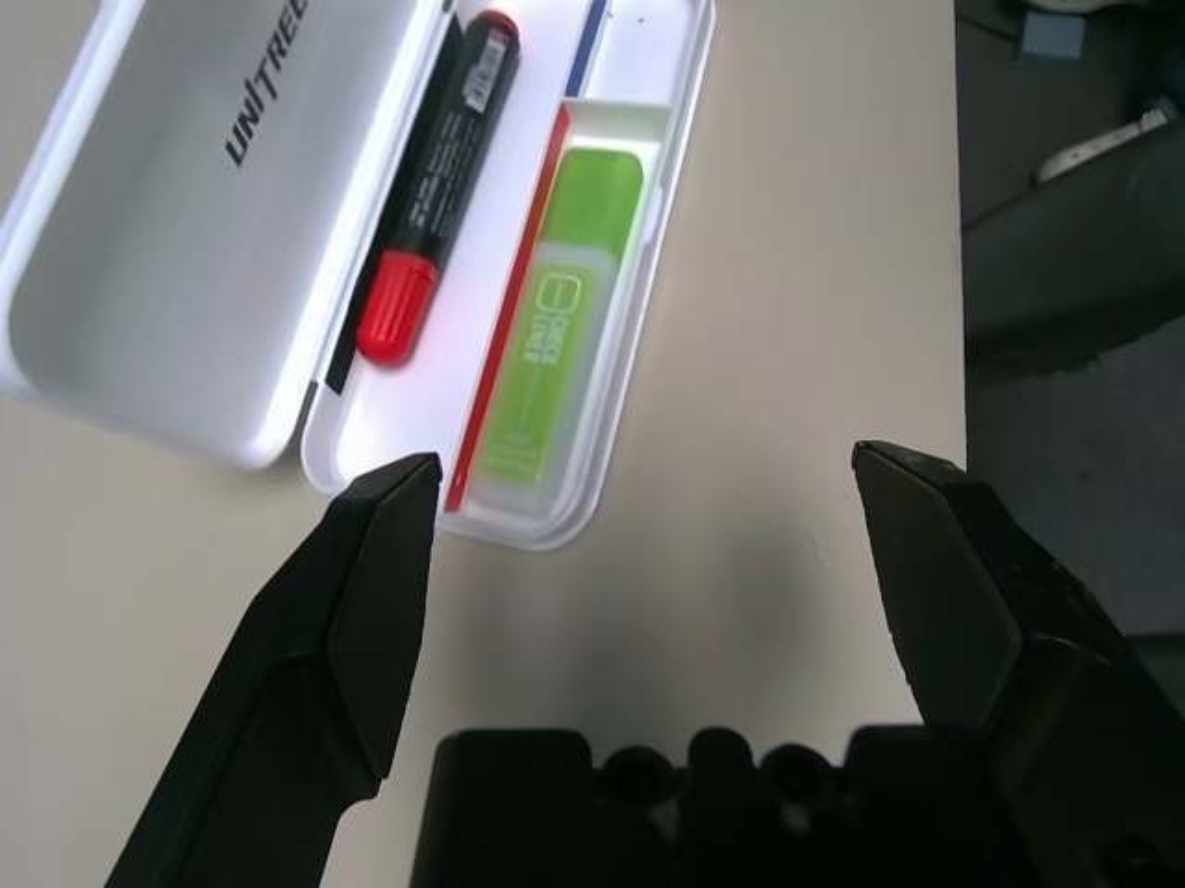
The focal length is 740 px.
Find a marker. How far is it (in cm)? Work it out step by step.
Location: (417, 250)
Edges: (416, 179), (468, 199)
Size in the image = √((468 − 416)² + (199 − 179)²) = 56 px
Real size ≈ 1.6 cm
Depth = focal length × real size / size in the image = 740 × 1.6 / 56 = 21.1 cm
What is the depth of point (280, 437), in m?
0.199
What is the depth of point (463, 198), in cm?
22.9
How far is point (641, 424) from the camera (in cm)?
20.6
